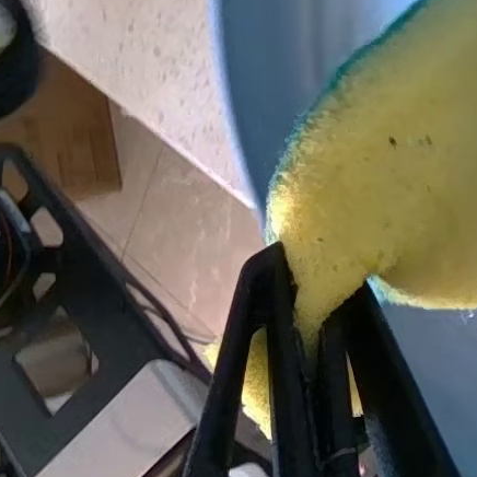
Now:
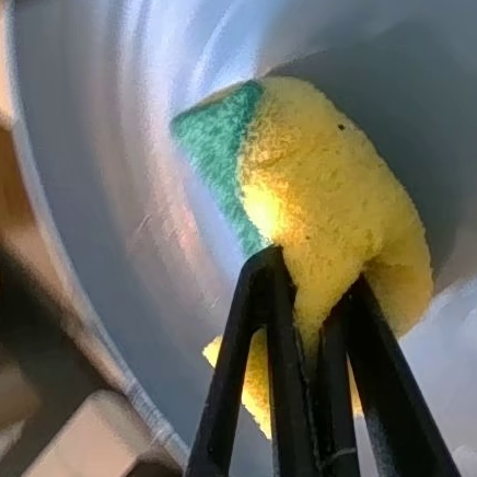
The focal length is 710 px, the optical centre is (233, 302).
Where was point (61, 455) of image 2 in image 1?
[114, 420]
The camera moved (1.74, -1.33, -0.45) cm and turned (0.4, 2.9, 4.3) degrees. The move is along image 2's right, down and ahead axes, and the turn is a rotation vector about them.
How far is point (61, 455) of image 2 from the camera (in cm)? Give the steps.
Match in image 1: (114, 420)
Lens distortion: small
Corrected for the turn = (114, 420) rotated by (-0.4, -2.9, -4.3) degrees = (86, 436)
Disparity in x = 86 - 61 = 25 px
Pixels from centre = 86 - 233 = -147 px
Depth = (focal length · move right - pixels from centre · move ahead) / disparity = (710 · 1.74 - (-147) · (-0.45)) / 25 = (1235.4 - 66.15) / 25 = 1169.25 / 25 = 46.8 cm
